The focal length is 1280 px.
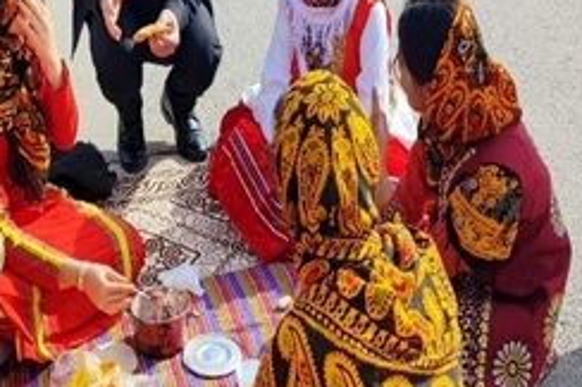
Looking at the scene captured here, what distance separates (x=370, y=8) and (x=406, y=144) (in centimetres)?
50

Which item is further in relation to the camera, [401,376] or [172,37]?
[172,37]

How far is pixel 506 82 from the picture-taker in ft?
11.4

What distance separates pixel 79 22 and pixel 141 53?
339mm

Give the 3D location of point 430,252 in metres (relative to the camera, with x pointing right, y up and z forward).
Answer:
(0.28, -0.12, 2.59)

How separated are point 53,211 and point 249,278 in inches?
27.7

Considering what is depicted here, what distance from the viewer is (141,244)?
4.20 m

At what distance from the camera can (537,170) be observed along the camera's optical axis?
3.45 metres

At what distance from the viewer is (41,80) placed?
3940 mm

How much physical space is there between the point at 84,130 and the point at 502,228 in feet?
8.21

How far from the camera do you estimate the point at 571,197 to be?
482 centimetres

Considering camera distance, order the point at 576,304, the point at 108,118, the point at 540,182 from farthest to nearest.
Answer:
the point at 108,118 > the point at 576,304 > the point at 540,182

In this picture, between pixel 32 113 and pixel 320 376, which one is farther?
pixel 32 113

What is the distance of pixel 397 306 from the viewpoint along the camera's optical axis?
93.6 inches

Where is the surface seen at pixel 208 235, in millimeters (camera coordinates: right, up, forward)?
(-297, -150, 4609)

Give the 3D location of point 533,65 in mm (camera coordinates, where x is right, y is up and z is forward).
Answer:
(1105, 584, 5921)

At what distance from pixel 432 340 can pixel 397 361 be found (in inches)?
3.5

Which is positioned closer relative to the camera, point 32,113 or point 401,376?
point 401,376

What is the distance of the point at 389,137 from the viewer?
14.7 ft

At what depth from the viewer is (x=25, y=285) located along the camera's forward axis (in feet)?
12.6

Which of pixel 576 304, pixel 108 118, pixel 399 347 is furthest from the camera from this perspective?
pixel 108 118

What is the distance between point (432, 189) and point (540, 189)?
1.09 ft

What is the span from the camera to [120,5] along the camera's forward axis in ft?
16.3
